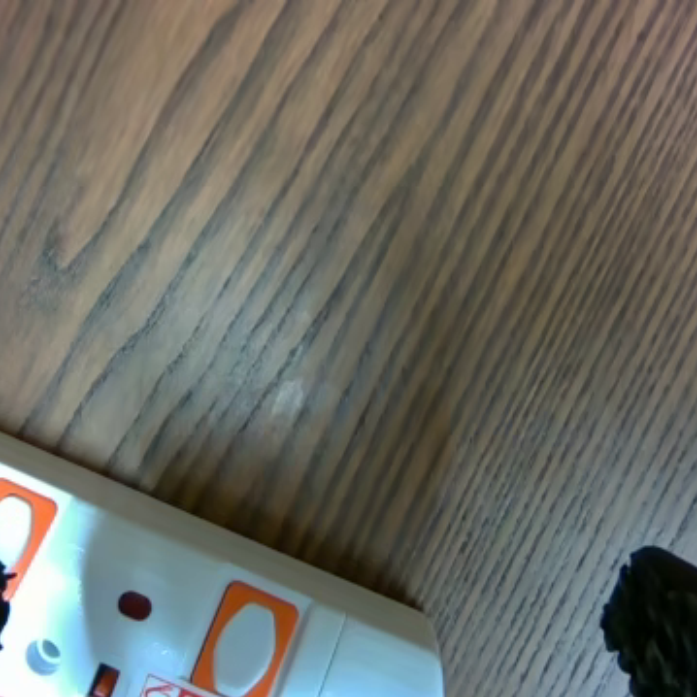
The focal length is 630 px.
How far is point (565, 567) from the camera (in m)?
0.143
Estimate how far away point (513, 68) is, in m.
0.142
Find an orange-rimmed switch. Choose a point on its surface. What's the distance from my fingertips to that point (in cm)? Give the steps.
Where the fingertips would meet: pixel (319, 578), depth ≈ 9.5 cm
Orange-rimmed switch: pixel (255, 620), depth ≈ 12.6 cm
Ahead = object depth − fingertip depth = 12.6 − 9.5 = 3.1 cm
Right of the fingertips ≈ -1.3 cm
Down from the fingertips ≈ 2.0 cm
Straight-line distance = √(ahead² + right² + down²) = √(3.1² + (-1.3)² + 2.0²) = 3.9 cm
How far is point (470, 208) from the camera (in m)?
0.143
